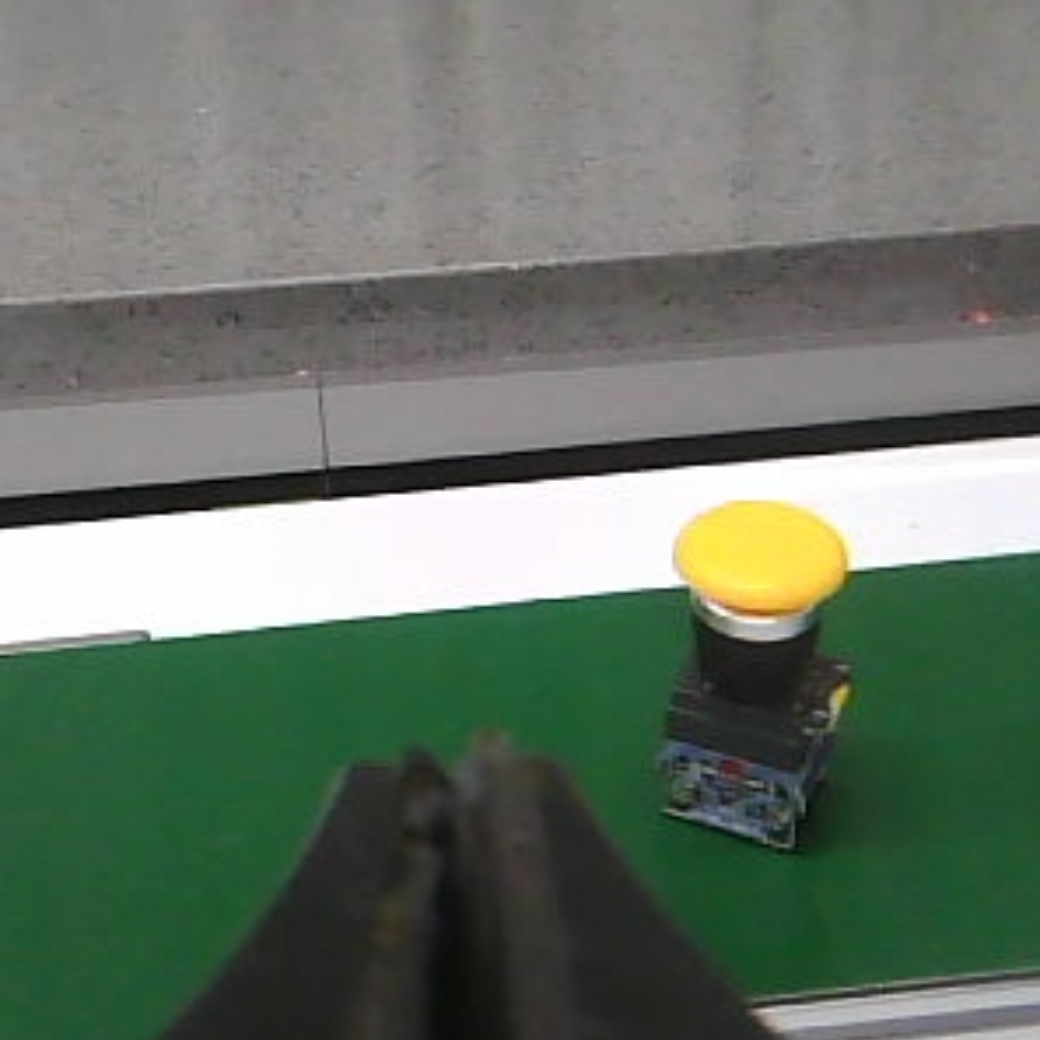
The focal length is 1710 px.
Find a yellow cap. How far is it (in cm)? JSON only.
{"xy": [761, 558], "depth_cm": 37.4}
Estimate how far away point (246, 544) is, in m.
0.64
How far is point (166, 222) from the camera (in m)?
0.67
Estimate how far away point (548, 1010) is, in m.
0.08
